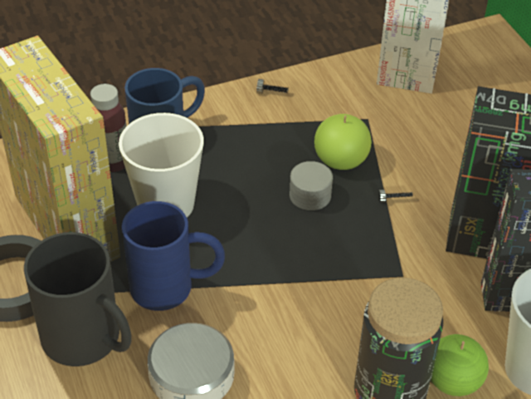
Which of the mug near column 79, row 315 or the bolt near column 269, row 87 is the shorter distance from the camera? Return JSON.
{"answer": "mug"}
What distance separates the box near column 488, row 167 from the camera? Answer in m. Round it. Return JSON.
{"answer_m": 1.07}
How far from the camera would you say the cup near column 159, row 151 is? Answer in m. Round it. Return JSON.
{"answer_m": 1.20}
How far off is the spot at column 69, row 105 from whoever took this picture? Answer in m. Round it. Return JSON.
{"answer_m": 1.02}
